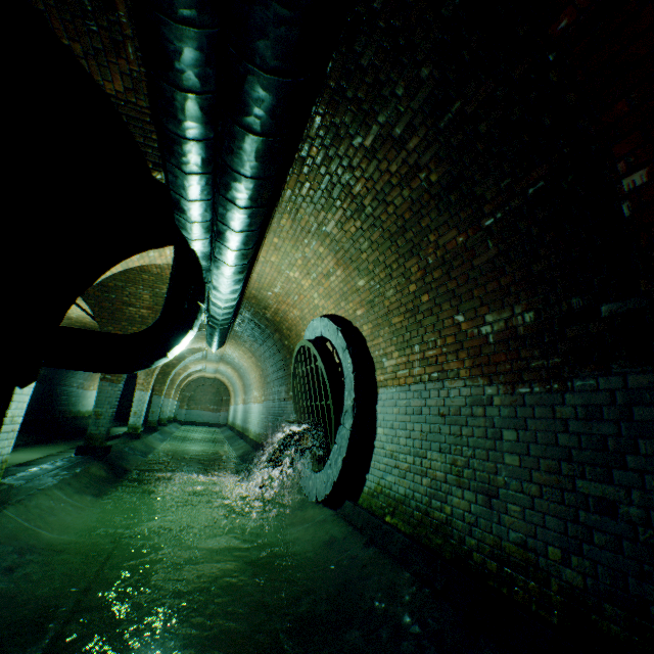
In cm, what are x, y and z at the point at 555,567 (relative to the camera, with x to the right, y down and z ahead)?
(152, 160, 218)

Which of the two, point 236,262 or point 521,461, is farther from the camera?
point 236,262

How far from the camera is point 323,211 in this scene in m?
4.59

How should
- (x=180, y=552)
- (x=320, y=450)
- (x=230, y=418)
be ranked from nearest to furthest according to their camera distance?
1. (x=180, y=552)
2. (x=320, y=450)
3. (x=230, y=418)

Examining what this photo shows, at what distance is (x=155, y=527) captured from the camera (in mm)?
5113

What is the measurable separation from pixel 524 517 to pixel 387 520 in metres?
2.03

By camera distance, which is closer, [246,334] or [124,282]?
[124,282]

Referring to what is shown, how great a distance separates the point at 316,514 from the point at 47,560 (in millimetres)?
3366

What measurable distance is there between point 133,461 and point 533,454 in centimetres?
1012

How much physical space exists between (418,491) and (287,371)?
274 inches

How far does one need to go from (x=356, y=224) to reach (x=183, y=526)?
5.40 m

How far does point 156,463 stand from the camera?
9.88m

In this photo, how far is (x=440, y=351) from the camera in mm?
3588

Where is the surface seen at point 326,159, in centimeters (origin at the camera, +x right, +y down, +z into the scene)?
(-1, -195, 382)

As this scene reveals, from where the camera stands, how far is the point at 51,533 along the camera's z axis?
4.02 meters

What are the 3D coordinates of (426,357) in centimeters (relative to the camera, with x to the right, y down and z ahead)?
(116, 35, 381)

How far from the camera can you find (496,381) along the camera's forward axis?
9.37 ft

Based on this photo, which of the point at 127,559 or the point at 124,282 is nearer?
the point at 127,559

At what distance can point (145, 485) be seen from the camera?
7.10 m

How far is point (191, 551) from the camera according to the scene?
4.39m

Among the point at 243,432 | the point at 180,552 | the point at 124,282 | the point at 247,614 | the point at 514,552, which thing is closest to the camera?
the point at 514,552

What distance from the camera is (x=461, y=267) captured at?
10.8 feet

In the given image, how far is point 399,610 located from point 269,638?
115 cm
